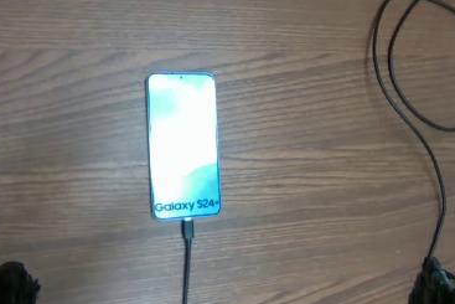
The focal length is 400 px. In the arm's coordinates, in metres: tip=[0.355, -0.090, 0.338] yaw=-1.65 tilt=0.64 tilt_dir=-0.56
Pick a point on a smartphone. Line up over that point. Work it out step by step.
Smartphone: at (181, 92)
Going straight down, the gripper lands at: (119, 206)
Error right in the image ≈ 0.061 m
Error up in the image ≈ 0.124 m
Image right, in the arm's axes = (cos(yaw), sin(yaw)) = (cos(-1.65), sin(-1.65)) = (-0.079, -0.997)
Image up, in the arm's axes = (-sin(yaw), cos(yaw)) = (0.997, -0.079)
Move = error right * image right + error up * image up = 0.061 * (-0.079, -0.997) + 0.124 * (0.997, -0.079) = (0.119, -0.071) m
New position = tip + move = (0.355, -0.090) + (0.119, -0.071) = (0.474, -0.161) m
Distance to move = sqrt(0.119^2 + (-0.071)^2) = 0.139 m
Already lined up (within 0.02 m)? 0.139 >= 0.02, so no
